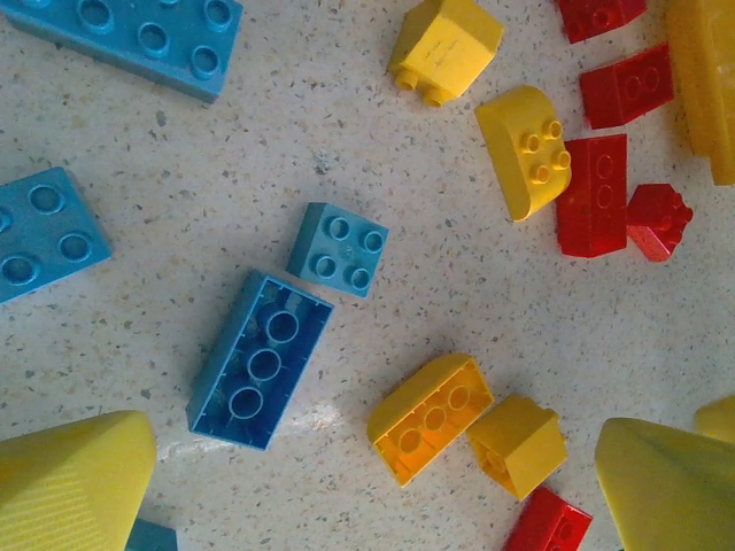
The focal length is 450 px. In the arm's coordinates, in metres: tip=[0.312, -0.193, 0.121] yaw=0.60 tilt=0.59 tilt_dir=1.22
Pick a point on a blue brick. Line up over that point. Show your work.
Blue brick: at (246, 383)
Spot straight below the gripper: (262, 334)
Gap right in the picture ≈ -0.008 m
Gap up in the picture ≈ -0.019 m
Picture right, in the arm's axes = (cos(yaw), sin(yaw)) = (cos(0.60), sin(0.60)) = (0.825, 0.565)
Picture up, in the arm's axes = (-sin(yaw), cos(yaw)) = (-0.565, 0.825)
Move = gap right * picture right + gap up * picture up = -0.008 * (0.825, 0.565) + (-0.019) * (-0.565, 0.825) = (0.004, -0.020) m
Target = tip + move = (0.312, -0.193) + (0.004, -0.020) = (0.316, -0.213) m
Distance to move = sqrt(0.004^2 + (-0.020)^2) = 0.02040 m
Already lined up (within 0.02 m)? 0.02040 >= 0.02, so no
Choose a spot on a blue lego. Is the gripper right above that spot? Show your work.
Blue lego: at (52, 238)
Spot straight below the gripper: (262, 334)
Gap right in the picture ≈ -0.065 m
Gap up in the picture ≈ 0.038 m
Picture right, in the arm's axes = (cos(yaw), sin(yaw)) = (cos(0.60), sin(0.60)) = (0.825, 0.565)
Picture up, in the arm's axes = (-sin(yaw), cos(yaw)) = (-0.565, 0.825)
Move = gap right * picture right + gap up * picture up = -0.065 * (0.825, 0.565) + 0.038 * (-0.565, 0.825) = (-0.075, -0.005) m
Target = tip + move = (0.312, -0.193) + (-0.075, -0.005) = (0.237, -0.198) m
Distance to move = sqrt((-0.075)^2 + (-0.005)^2) = 0.075 m
Lined up (within 0.02 m)? 0.075 >= 0.02, so no
